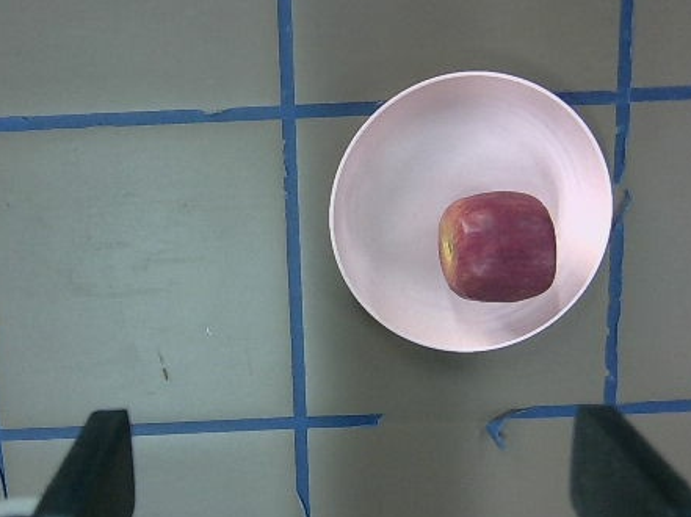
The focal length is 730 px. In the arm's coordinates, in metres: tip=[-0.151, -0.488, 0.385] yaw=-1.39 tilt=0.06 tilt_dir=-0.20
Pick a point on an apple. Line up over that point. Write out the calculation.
Apple: pixel (495, 235)
Spot straight below the gripper: (315, 220)
Offset right in the picture ≈ 0.111 m
Offset up in the picture ≈ -0.002 m
Picture right, in the arm's axes = (cos(yaw), sin(yaw)) = (cos(-1.39), sin(-1.39)) = (0.180, -0.984)
Picture up, in the arm's axes = (-sin(yaw), cos(yaw)) = (0.984, 0.180)
Move = offset right * picture right + offset up * picture up = 0.111 * (0.180, -0.984) + (-0.002) * (0.984, 0.180) = (0.018, -0.110) m
Target = tip + move = (-0.151, -0.488) + (0.018, -0.110) = (-0.133, -0.598) m
Length of the move = sqrt(0.018^2 + (-0.110)^2) = 0.111 m
Lined up to begin with (within 0.02 m)? 0.111 >= 0.02, so no
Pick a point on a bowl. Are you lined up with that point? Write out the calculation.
Bowl: pixel (475, 132)
Spot straight below the gripper: (315, 220)
Offset right in the picture ≈ 0.114 m
Offset up in the picture ≈ 0.063 m
Picture right, in the arm's axes = (cos(yaw), sin(yaw)) = (cos(-1.39), sin(-1.39)) = (0.180, -0.984)
Picture up, in the arm's axes = (-sin(yaw), cos(yaw)) = (0.984, 0.180)
Move = offset right * picture right + offset up * picture up = 0.114 * (0.180, -0.984) + 0.063 * (0.984, 0.180) = (0.083, -0.101) m
Target = tip + move = (-0.151, -0.488) + (0.083, -0.101) = (-0.068, -0.589) m
Length of the move = sqrt(0.083^2 + (-0.101)^2) = 0.131 m
Lined up (within 0.02 m)? 0.131 >= 0.02, so no
